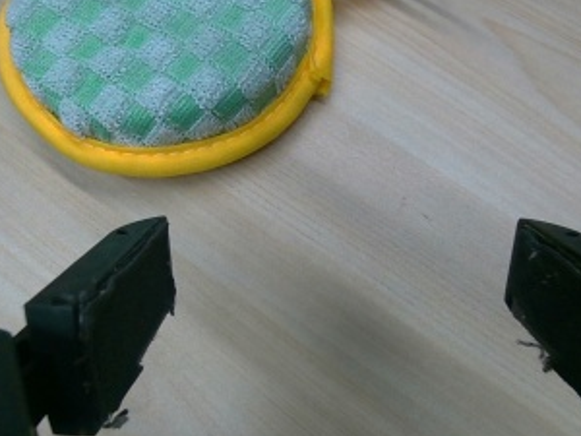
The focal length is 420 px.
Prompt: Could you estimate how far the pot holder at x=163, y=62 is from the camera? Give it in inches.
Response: 5.5 in

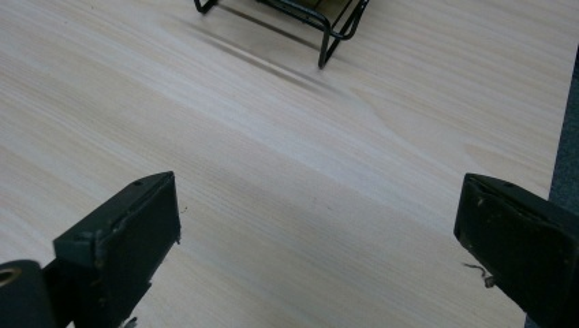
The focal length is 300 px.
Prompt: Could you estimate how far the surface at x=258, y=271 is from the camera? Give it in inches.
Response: 6.6 in

